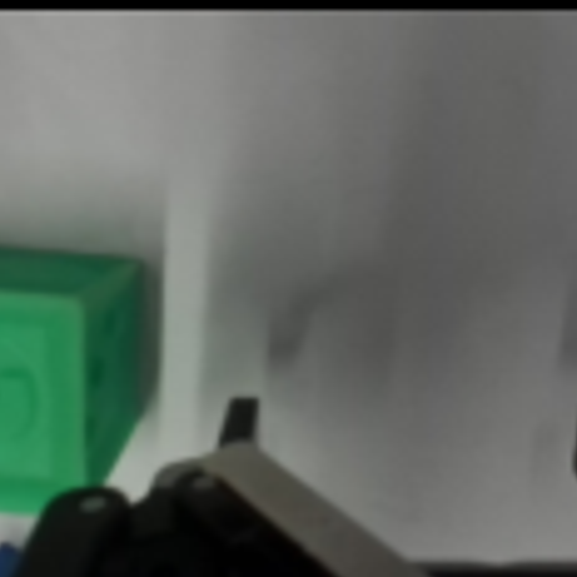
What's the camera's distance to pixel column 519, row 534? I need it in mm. I'd estimate 194 mm.
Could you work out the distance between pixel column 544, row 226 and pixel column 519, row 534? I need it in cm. ~10.2 cm
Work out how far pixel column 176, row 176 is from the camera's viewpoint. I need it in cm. 17.4 cm.
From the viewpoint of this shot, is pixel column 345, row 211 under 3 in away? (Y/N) N
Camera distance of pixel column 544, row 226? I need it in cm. It's 17.4 cm away.
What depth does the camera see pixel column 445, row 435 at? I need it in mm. Looks like 187 mm.
